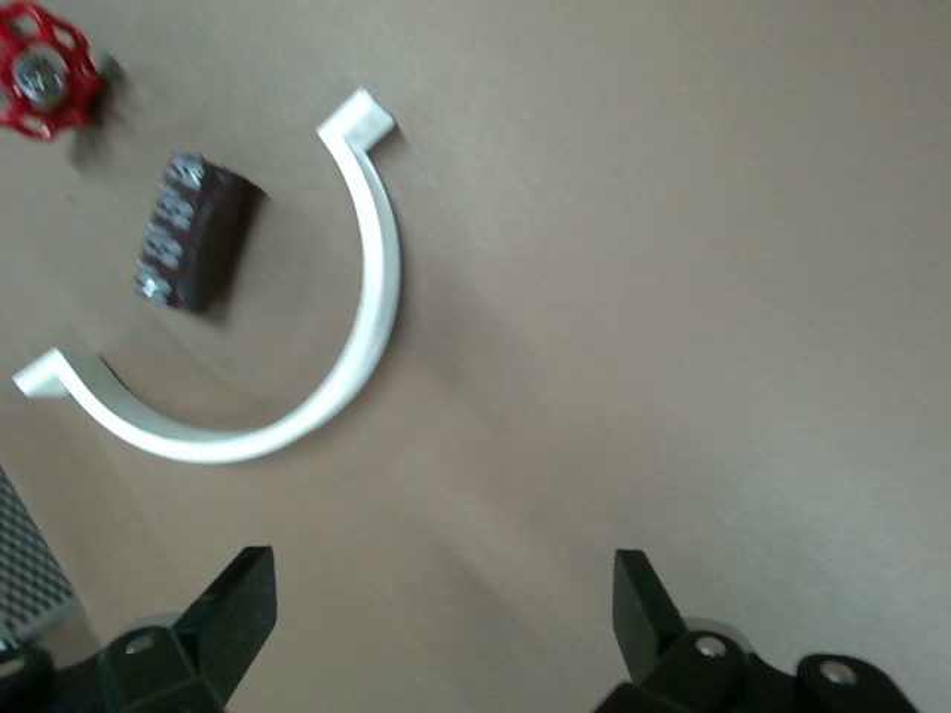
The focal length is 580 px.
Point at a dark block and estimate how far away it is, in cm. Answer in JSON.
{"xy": [190, 232], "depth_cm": 22.9}
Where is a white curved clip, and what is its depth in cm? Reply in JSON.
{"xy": [303, 421], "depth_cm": 23.3}
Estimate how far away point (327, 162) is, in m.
0.247
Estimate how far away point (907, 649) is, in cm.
23.5
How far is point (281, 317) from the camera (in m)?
0.256
